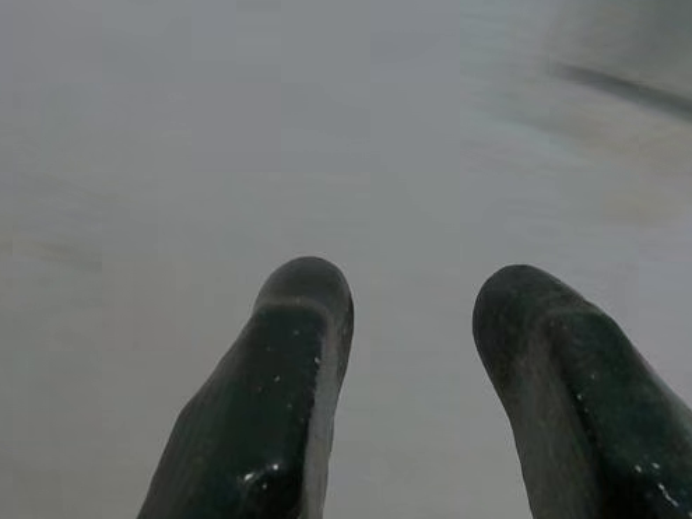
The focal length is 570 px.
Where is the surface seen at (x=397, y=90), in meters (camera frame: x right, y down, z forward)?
(0.019, -0.062, 0.205)

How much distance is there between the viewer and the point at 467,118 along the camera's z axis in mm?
204

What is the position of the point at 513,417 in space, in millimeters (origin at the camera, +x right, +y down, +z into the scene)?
(27, 25, 91)

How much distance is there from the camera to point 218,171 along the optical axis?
0.793ft

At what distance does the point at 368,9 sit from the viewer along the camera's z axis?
191 mm

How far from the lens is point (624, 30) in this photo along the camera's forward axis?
17.5 centimetres

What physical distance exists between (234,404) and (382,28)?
0.540 ft

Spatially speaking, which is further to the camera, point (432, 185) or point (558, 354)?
point (432, 185)

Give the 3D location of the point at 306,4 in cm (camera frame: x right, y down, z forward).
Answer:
(-1.4, -8.8, 19.5)

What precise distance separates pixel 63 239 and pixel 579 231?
237mm

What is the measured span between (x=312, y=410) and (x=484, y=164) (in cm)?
16.7

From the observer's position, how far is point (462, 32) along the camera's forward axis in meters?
0.19

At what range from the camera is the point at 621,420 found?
0.06 meters

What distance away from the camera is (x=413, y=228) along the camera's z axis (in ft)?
0.77

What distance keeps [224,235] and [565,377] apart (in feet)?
0.69

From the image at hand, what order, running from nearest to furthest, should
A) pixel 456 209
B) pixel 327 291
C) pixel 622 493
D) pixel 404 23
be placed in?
pixel 622 493 → pixel 327 291 → pixel 404 23 → pixel 456 209

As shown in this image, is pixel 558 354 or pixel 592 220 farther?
pixel 592 220

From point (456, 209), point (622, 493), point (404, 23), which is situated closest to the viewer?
point (622, 493)

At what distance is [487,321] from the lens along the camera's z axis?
9.6 centimetres

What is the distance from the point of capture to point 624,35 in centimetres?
17.5

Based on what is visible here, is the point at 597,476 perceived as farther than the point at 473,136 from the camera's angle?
No
